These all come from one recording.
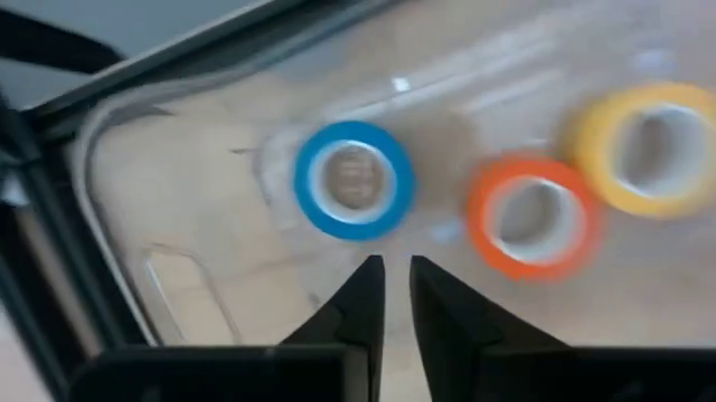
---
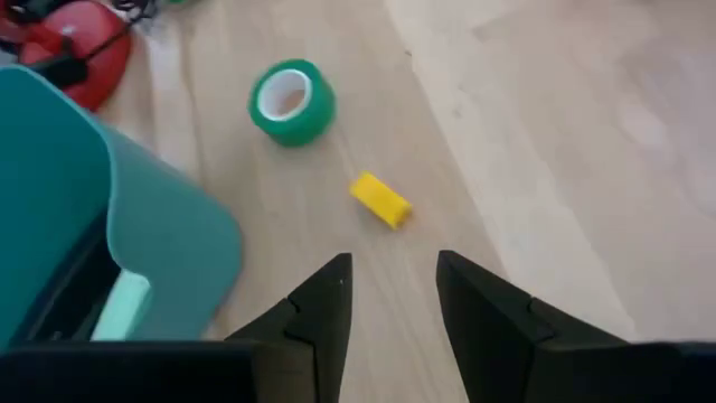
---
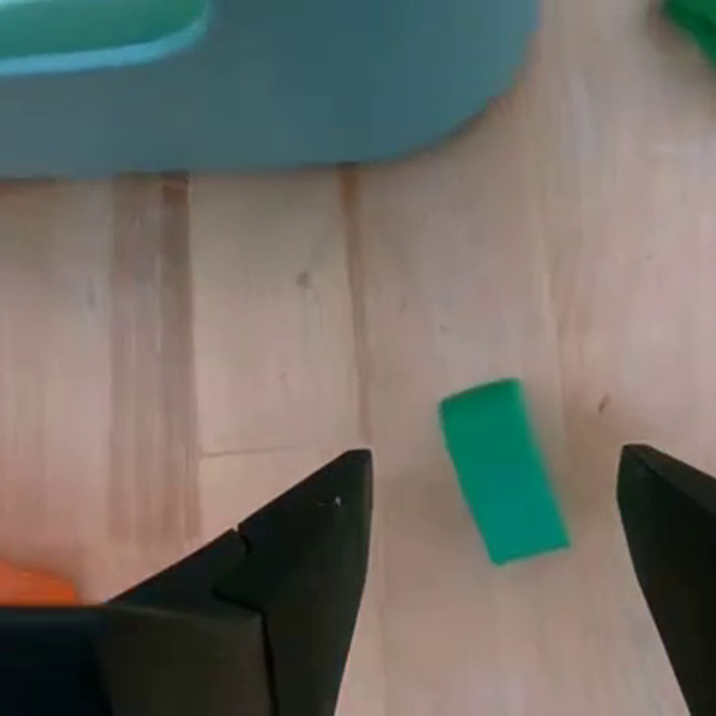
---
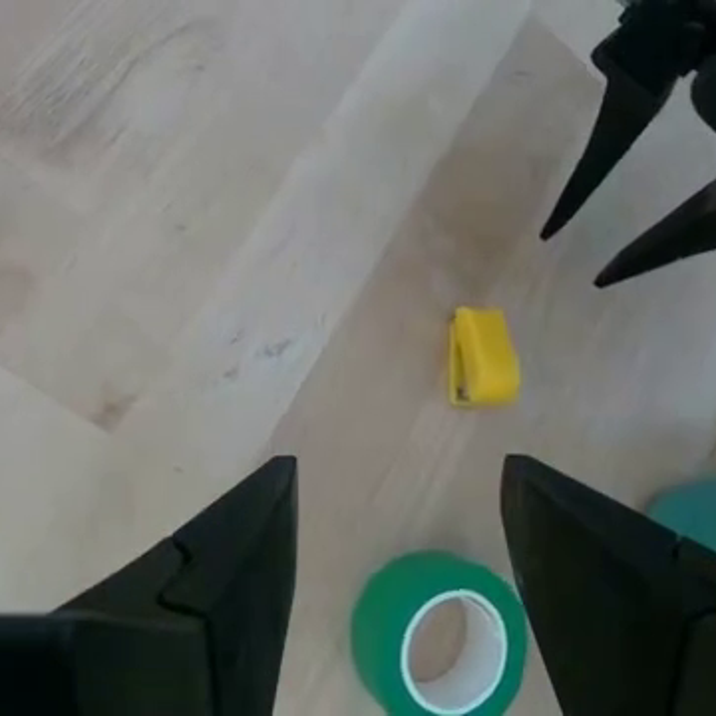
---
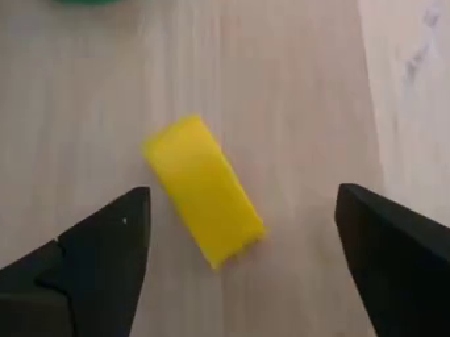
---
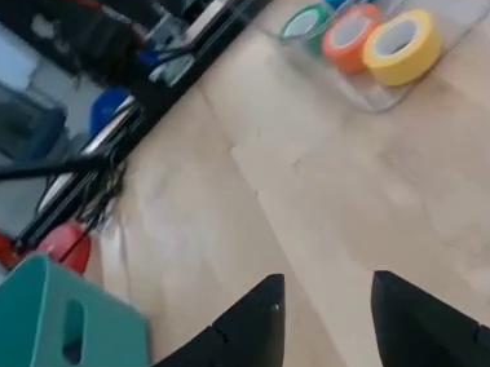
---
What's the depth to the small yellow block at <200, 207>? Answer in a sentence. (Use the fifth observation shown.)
The camera is 10.7 cm from the small yellow block at <200, 207>.

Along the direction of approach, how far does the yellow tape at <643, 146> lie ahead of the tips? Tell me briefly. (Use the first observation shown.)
7.3 cm.

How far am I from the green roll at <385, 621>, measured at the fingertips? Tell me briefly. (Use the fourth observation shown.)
13.4 cm away.

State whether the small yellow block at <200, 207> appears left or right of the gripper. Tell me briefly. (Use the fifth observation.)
The small yellow block at <200, 207>? left.

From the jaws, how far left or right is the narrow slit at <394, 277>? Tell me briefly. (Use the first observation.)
About 1.0 cm right, I think.

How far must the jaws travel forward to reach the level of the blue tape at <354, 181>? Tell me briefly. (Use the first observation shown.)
Approximately 10.4 cm.

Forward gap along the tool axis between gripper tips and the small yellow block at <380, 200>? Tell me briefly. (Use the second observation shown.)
About 11.2 cm, forward only.

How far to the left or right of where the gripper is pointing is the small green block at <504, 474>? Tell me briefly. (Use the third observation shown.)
0.4 cm right, more or less.

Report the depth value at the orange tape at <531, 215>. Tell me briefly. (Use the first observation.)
Somewhere near 18.8 cm.

